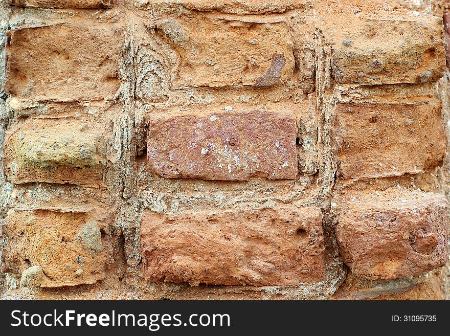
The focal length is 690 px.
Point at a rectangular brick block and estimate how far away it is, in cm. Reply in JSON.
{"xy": [235, 247], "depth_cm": 77.0}
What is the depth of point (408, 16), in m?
0.84
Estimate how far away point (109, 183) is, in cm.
79.0
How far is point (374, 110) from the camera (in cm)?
80.5
